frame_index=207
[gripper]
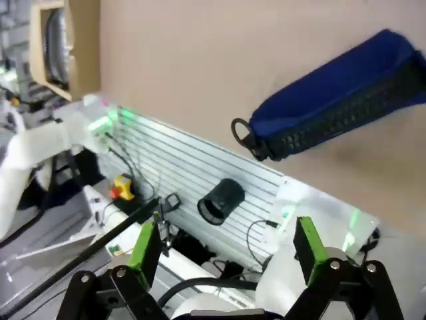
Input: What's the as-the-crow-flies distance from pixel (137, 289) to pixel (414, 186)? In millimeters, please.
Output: ~334 millimetres
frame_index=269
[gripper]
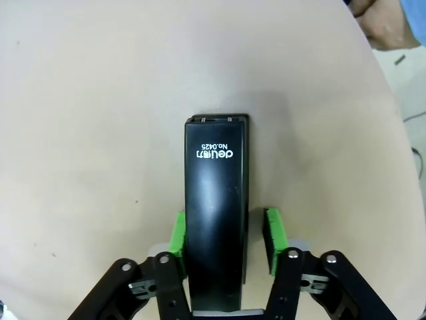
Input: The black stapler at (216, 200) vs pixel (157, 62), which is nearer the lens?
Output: the black stapler at (216, 200)
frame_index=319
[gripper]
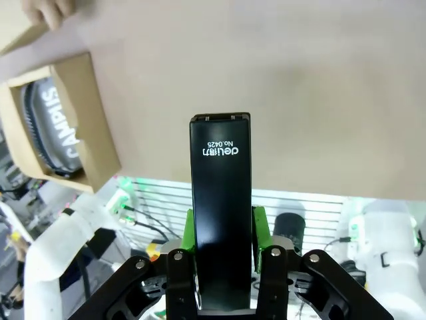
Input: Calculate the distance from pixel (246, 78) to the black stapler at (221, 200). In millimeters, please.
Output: ~225 millimetres
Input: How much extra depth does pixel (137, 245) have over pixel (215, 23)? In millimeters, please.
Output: ~674 millimetres
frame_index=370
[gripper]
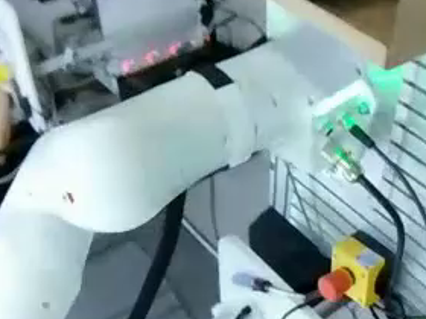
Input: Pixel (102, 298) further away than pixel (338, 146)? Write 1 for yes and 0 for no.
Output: 1
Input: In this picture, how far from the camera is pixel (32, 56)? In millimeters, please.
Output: ~2221 millimetres
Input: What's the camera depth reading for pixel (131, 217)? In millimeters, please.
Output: ~507 millimetres
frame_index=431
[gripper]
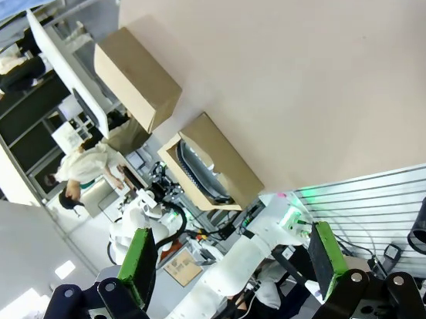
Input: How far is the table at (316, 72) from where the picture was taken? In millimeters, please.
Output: ~351 millimetres
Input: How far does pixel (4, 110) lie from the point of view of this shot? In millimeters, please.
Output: ~5404 millimetres
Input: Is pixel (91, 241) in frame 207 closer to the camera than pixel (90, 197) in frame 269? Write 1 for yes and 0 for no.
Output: 0
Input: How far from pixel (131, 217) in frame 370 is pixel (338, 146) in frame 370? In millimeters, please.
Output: ~286 millimetres
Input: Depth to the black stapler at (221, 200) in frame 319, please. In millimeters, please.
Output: ~111 millimetres
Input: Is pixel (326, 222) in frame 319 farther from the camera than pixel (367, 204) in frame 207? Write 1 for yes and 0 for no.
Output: 1
